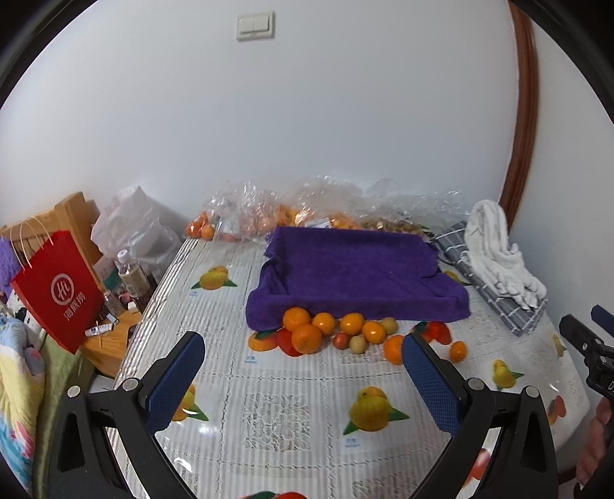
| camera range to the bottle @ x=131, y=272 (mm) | 428 |
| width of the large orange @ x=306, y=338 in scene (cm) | 4.2 |
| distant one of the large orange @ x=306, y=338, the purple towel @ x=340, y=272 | purple towel |
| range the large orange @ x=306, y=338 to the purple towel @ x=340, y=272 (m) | 0.176 |
